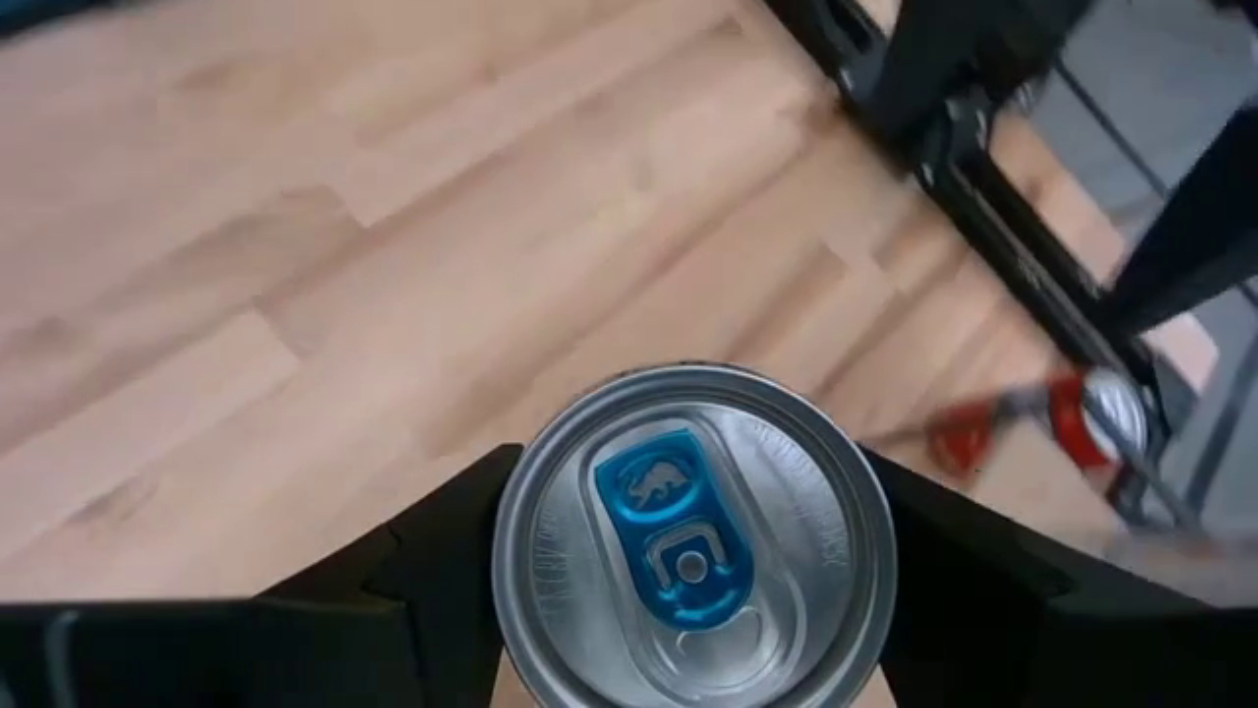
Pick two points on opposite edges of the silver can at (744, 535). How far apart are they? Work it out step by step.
Real span ≈ 5.2 cm
Edge pixels: (496, 535), (893, 535)
Apparent span = 893 - 496 = 397 px
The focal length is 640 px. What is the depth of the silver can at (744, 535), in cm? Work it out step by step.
Depth = focal length × real span / apparent span = 640 × 5.2 / 397 = 8.4 cm
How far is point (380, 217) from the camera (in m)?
0.399
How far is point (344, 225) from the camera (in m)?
0.390
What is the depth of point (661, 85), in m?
0.504
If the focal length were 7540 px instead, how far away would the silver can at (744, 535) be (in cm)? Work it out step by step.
Depth = focal length × real span / apparent span = 7540 × 5.2 / 397 = 98.8 cm
